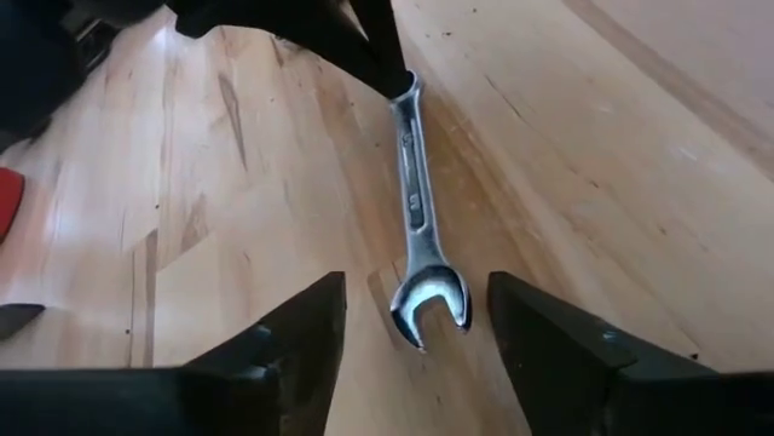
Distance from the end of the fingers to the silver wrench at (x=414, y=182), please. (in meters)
0.039 m
